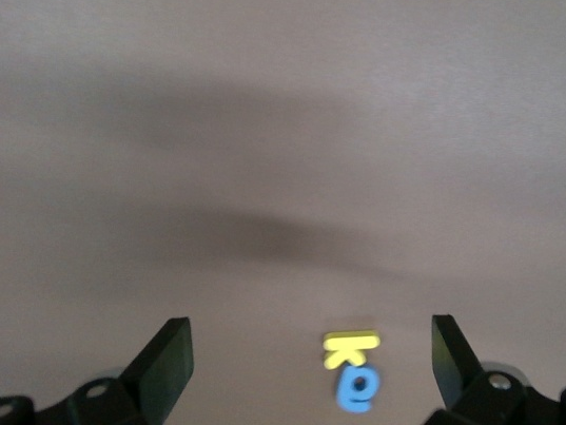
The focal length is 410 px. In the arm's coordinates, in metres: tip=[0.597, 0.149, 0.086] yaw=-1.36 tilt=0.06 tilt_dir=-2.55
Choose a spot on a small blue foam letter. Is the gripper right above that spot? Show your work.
Small blue foam letter: at (359, 382)
Going straight down, the gripper lands at: (317, 245)
Offset right in the picture: about 0.026 m
Offset up in the picture: about -0.097 m
Picture right, in the arm's axes = (cos(yaw), sin(yaw)) = (cos(-1.36), sin(-1.36)) = (0.209, -0.978)
Picture up, in the arm's axes = (-sin(yaw), cos(yaw)) = (0.978, 0.209)
Move = offset right * picture right + offset up * picture up = 0.026 * (0.209, -0.978) + (-0.097) * (0.978, 0.209) = (-0.089, -0.046) m
New position = tip + move = (0.597, 0.149) + (-0.089, -0.046) = (0.508, 0.103) m
Distance to move = sqrt((-0.089)^2 + (-0.046)^2) = 0.100 m
Lined up (within 0.02 m)? 0.100 >= 0.02, so no
